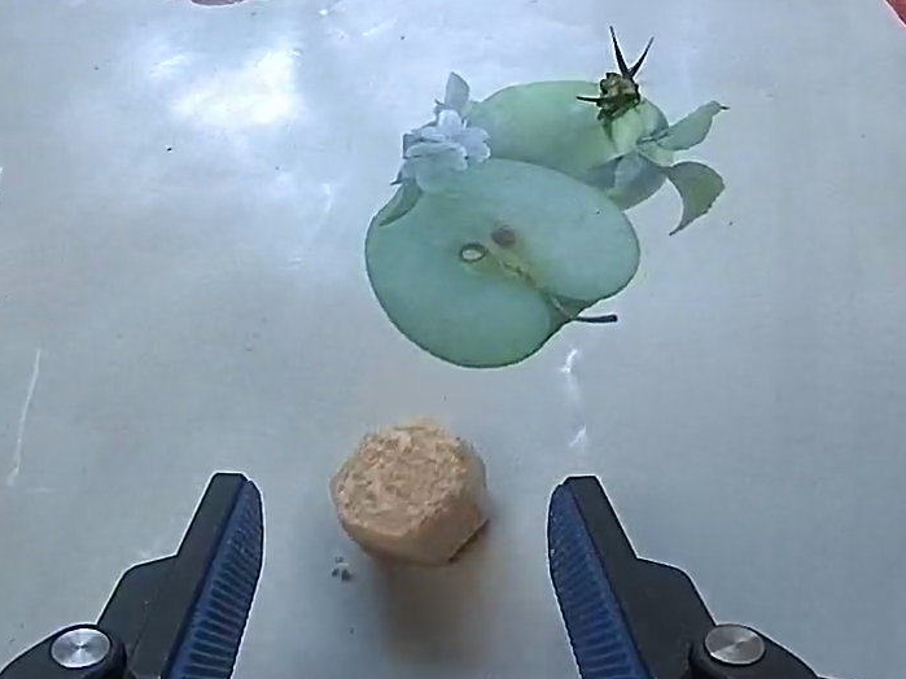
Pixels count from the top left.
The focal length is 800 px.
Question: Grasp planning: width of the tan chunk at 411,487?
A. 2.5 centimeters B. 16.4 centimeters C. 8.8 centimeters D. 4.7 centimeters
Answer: A.

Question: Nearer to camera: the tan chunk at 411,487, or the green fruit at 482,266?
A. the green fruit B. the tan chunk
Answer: B.

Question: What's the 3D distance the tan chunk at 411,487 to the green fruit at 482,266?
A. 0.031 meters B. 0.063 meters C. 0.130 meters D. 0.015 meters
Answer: B.

